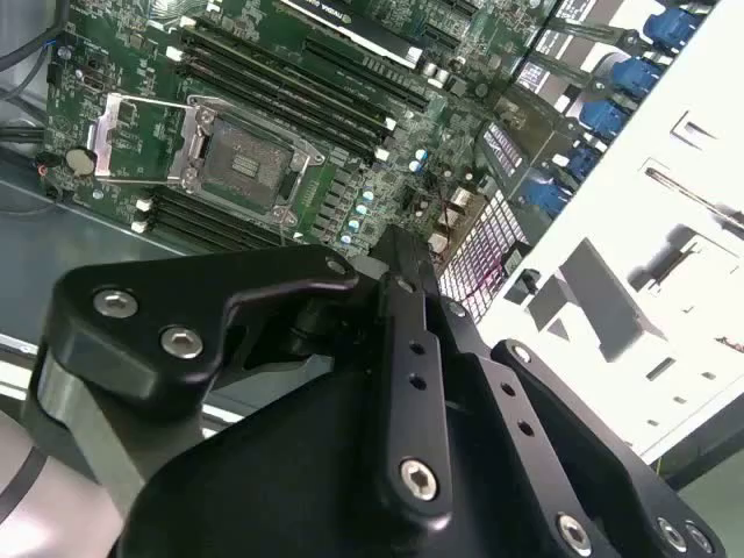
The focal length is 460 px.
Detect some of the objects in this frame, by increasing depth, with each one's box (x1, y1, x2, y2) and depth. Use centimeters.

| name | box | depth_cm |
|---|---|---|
| green computer motherboard | [44, 0, 555, 263] | 31.9 |
| metal CPU socket | [201, 119, 293, 210] | 34.2 |

